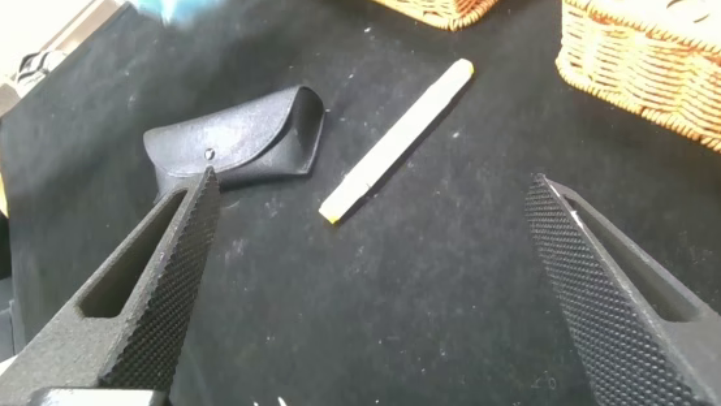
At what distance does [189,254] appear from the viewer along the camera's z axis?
0.102 m

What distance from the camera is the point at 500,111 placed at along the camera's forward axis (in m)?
0.292

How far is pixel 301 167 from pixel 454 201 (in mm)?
127

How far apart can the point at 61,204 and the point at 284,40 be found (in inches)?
12.11

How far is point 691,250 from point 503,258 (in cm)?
8.7

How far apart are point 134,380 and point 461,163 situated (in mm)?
244

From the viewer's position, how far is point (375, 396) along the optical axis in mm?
235

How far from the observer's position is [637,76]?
236mm

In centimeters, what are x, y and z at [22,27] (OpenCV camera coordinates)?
(-177.0, -91.8, 212.1)

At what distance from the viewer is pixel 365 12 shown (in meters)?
0.405

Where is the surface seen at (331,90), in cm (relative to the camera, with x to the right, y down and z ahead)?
(-2.6, -9.9, 37.2)

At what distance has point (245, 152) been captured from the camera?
33.6 cm

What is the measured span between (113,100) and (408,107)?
1.316 ft

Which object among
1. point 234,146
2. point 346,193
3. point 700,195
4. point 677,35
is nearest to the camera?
point 677,35

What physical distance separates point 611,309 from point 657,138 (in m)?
0.203

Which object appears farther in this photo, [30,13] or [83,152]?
[30,13]

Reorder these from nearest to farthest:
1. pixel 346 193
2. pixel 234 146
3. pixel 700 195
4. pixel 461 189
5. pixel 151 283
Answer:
1. pixel 151 283
2. pixel 700 195
3. pixel 461 189
4. pixel 346 193
5. pixel 234 146

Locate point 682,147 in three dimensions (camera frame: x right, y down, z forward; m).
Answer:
(0.173, -0.030, 0.234)

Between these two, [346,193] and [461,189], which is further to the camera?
[346,193]

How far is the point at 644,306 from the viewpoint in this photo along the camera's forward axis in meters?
0.078

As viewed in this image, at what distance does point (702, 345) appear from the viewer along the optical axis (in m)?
0.072

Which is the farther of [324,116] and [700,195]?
[324,116]

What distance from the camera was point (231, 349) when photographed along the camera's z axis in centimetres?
28.6
